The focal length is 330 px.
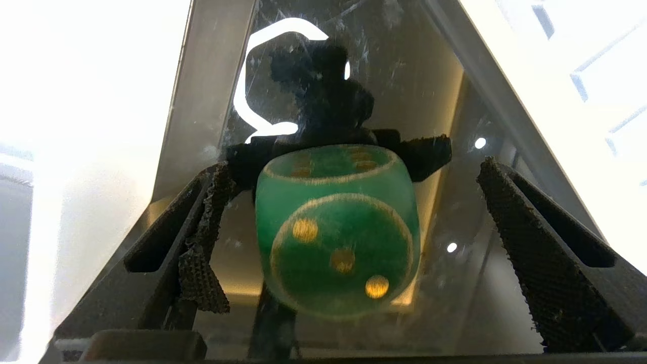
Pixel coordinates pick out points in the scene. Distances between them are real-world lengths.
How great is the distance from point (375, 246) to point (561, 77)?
11.1cm

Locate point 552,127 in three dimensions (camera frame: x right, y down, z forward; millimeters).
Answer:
(99, -24, 139)

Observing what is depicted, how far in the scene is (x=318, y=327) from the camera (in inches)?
6.60

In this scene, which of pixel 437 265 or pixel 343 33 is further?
pixel 437 265

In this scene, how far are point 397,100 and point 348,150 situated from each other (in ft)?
0.106

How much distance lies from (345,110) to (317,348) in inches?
4.92

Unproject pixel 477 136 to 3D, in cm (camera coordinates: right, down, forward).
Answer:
(6.5, -2.0, 13.6)

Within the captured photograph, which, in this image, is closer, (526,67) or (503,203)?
(503,203)

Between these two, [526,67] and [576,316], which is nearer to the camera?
[576,316]

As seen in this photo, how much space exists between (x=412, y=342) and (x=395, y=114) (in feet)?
0.406

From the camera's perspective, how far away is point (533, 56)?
12.8cm

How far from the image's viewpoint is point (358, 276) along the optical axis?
92mm

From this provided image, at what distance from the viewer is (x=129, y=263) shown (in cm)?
7.4

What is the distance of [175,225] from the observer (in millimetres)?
87

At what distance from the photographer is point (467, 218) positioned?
15.0cm

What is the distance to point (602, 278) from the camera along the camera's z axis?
6.7 cm

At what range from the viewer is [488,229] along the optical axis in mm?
154

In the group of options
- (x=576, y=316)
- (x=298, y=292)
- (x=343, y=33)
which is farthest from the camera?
(x=343, y=33)

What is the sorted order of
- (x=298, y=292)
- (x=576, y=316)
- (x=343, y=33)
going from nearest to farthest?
(x=576, y=316)
(x=298, y=292)
(x=343, y=33)

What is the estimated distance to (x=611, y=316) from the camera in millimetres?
60

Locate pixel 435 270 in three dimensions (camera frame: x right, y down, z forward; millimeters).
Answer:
(55, 43, 159)

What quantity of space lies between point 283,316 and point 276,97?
0.107m
